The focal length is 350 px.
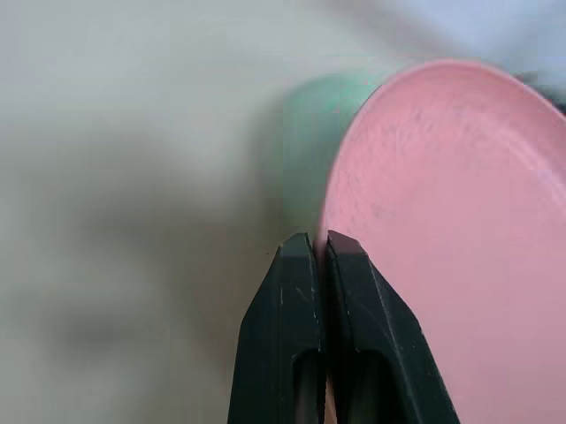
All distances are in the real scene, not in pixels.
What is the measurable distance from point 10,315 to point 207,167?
108 mm

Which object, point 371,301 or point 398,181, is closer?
point 371,301

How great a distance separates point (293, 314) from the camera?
2.54 inches

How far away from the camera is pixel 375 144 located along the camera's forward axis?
0.14m

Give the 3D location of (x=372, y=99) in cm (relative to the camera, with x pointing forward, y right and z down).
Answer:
(13.9, 3.6, -4.6)

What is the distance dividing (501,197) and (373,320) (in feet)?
0.49

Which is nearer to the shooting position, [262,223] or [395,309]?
[395,309]

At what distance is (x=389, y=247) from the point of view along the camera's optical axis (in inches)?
5.26

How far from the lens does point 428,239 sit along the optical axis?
0.476 ft

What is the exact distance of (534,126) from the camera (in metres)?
0.18

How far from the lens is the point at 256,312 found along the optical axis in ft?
0.22

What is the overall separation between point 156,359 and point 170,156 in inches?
4.03

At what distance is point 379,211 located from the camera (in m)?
0.14

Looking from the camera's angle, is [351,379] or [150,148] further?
[150,148]

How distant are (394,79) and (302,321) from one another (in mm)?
117

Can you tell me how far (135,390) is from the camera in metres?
0.12

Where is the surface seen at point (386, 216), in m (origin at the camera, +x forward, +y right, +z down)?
(0.137, 0.041, 0.001)

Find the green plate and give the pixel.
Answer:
[309, 147]
